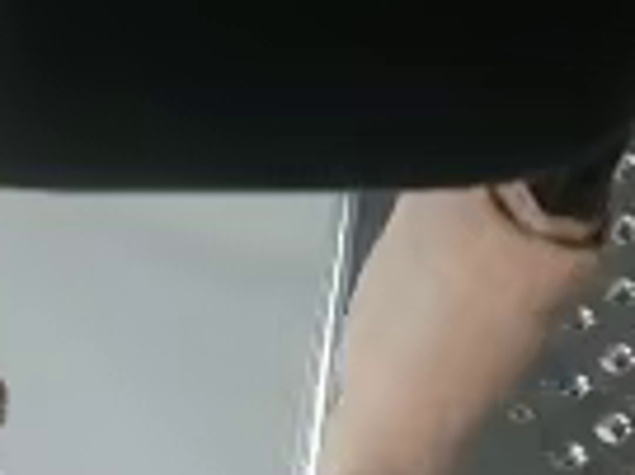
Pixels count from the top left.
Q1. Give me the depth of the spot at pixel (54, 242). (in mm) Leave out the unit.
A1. 1134

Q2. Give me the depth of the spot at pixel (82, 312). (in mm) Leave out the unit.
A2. 1105

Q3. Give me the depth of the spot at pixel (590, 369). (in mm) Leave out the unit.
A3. 398

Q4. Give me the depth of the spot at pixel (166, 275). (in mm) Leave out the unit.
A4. 1132

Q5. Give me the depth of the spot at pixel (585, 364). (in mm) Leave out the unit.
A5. 398

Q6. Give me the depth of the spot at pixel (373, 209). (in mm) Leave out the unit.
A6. 414

